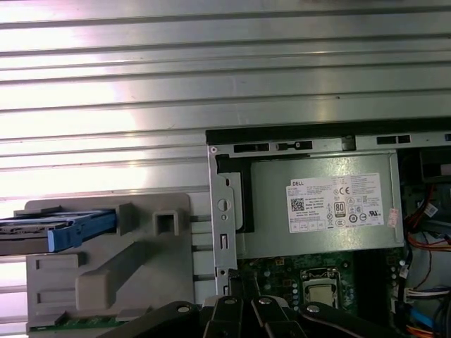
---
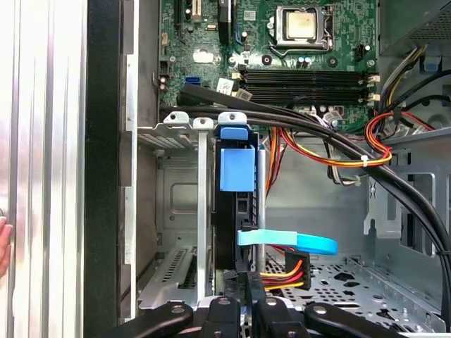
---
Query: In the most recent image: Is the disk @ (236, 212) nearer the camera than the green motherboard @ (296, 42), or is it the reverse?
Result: The disk.
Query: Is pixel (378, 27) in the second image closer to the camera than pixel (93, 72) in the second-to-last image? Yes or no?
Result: Yes.
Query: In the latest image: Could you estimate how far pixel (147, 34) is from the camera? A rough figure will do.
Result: 0.27 m.
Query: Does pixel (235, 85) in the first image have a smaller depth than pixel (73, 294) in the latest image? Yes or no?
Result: No.
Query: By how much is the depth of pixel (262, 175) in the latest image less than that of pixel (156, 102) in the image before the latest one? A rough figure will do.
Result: 0.20 m.
